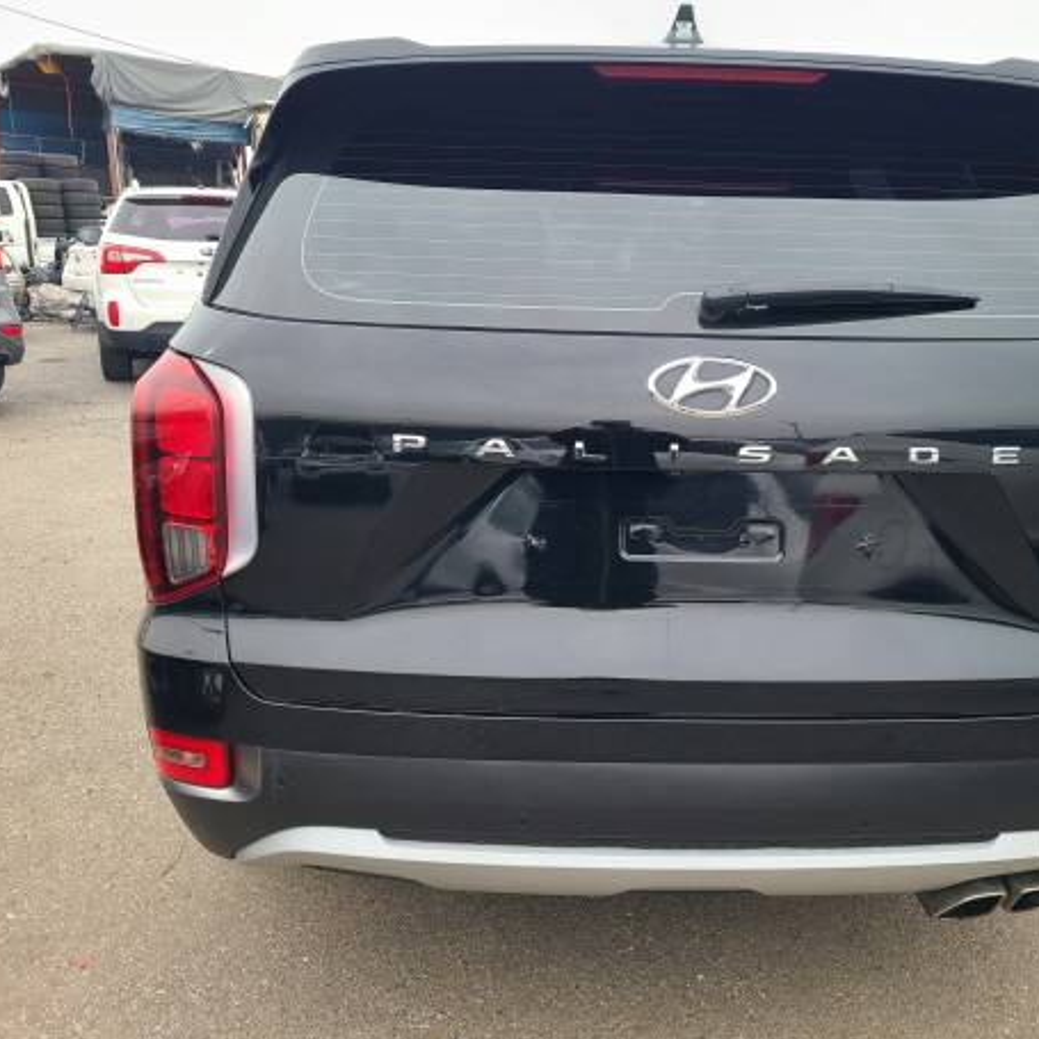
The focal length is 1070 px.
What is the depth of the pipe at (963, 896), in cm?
181.1
